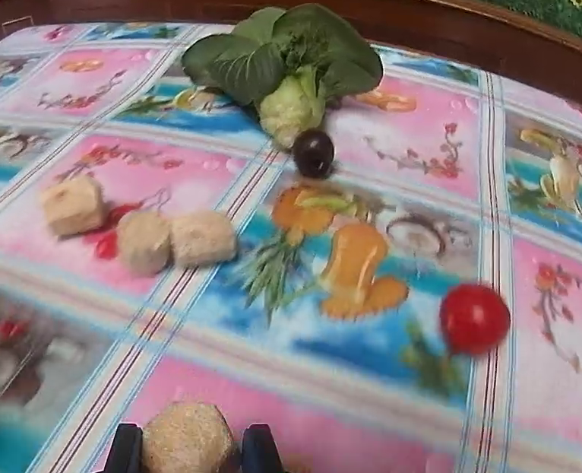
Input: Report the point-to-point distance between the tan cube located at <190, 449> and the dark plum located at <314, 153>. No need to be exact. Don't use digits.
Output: Eight inches.
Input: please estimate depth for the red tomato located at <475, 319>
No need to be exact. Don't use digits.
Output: Seven inches.
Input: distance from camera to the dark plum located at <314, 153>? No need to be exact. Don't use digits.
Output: Ten inches.
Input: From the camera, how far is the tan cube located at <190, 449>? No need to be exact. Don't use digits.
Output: Four inches.
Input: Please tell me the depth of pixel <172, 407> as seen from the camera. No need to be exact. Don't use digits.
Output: Four inches.
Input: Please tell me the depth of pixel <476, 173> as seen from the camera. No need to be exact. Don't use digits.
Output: Twelve inches.
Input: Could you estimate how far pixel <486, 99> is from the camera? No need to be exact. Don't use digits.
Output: Fourteen inches.
